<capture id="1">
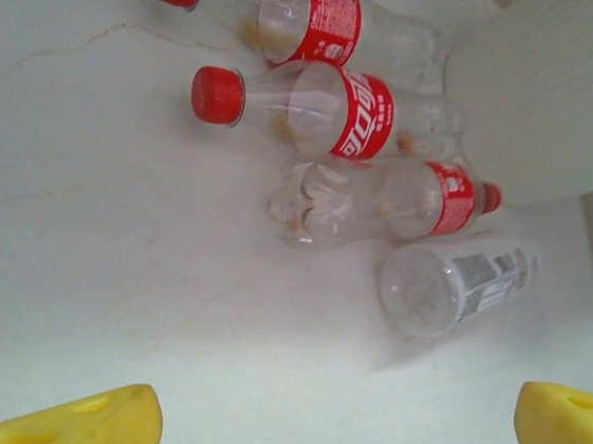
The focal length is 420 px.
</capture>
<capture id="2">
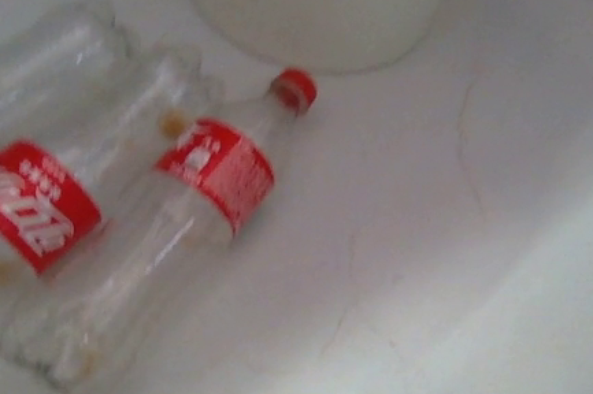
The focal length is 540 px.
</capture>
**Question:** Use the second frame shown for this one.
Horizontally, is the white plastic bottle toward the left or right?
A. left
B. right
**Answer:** A

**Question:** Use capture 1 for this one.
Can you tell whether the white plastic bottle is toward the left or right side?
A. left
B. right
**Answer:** B

